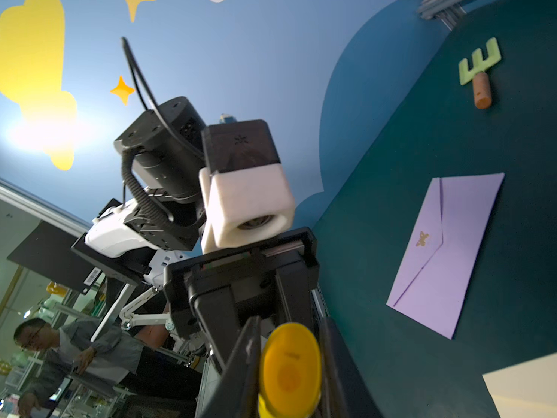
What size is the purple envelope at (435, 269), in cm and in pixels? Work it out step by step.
Real size ≈ 22.1 cm
Edge pixels: (418, 322), (465, 176)
Size in the image = √((465 - 418)² + (322 - 176)²) = 153 px
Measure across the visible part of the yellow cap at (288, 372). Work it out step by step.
Real size ≈ 1.9 cm
Edge pixels: (260, 372), (320, 372)
Size in the image = 320 - 260 = 60 px
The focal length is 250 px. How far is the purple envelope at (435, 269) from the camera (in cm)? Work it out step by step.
Distance from the camera = focal length · real size / size in the image = 250 · 22.1 / 153 = 36.1 cm
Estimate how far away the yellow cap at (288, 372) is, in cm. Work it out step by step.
Distance from the camera = focal length · real size / size in the image = 250 · 1.9 / 60 = 7.9 cm
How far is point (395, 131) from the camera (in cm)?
63.7
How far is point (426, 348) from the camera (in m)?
0.32
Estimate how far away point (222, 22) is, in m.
0.60
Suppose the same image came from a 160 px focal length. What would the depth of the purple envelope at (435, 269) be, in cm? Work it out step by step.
Distance from the camera = focal length · real size / size in the image = 160 · 22.1 / 153 = 23.1 cm
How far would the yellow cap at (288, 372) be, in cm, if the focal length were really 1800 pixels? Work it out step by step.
Distance from the camera = focal length · real size / size in the image = 1800 · 1.9 / 60 = 57.0 cm
